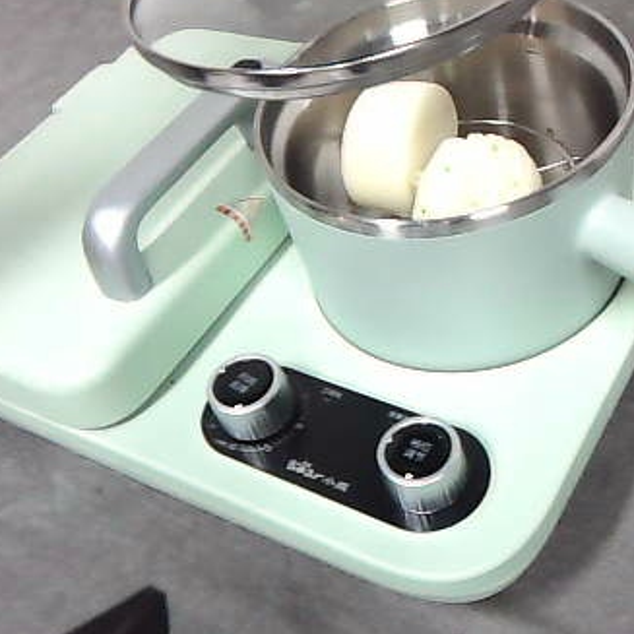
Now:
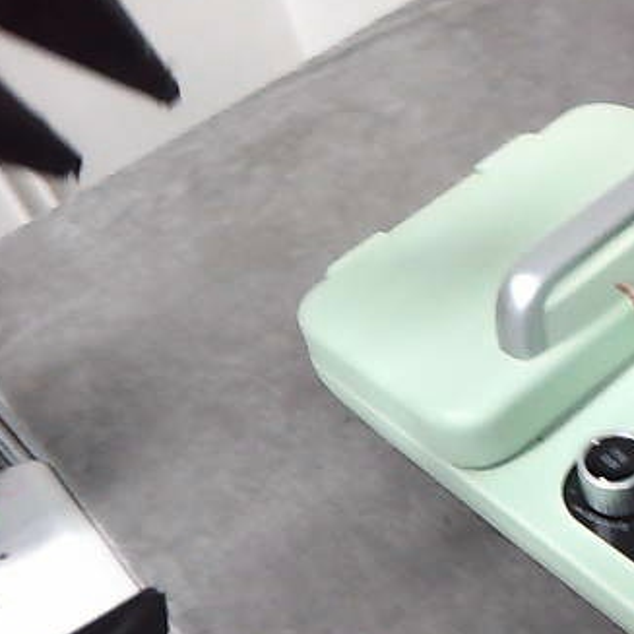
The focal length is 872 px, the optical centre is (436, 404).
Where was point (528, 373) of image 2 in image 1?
[139, 315]
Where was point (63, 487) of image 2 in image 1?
out of view
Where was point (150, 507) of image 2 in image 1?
out of view
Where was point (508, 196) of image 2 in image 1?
[90, 133]
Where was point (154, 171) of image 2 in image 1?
out of view
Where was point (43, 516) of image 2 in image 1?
out of view
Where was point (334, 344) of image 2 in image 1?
out of view
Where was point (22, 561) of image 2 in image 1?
out of view
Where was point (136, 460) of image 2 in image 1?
out of view
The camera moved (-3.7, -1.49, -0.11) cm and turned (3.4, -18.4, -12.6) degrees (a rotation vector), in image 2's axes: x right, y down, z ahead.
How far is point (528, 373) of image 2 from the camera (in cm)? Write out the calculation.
Same point in image 1: (139, 315)
Lens distortion: small
With the camera's turn undone = (139, 315) rotated by (-3.4, 18.4, 12.6) degrees = (448, 341)
Shift in x = 448 − 528 = -80 px
Pixels from centre = 448 − 436 = 12 px
Depth = (focal length × move right − pixels from centre × move ahead) / shift = (872 × (-3.7) − 12 × (-0.11)) / (-80) = (-3226.4 − (-1.32)) / (-80) = -3225.08 / (-80) = 40.3 cm
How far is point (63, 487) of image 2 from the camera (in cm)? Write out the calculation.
Same point in image 1: out of view, so can't triangulate
Depth by eye ≈ 56.7 cm
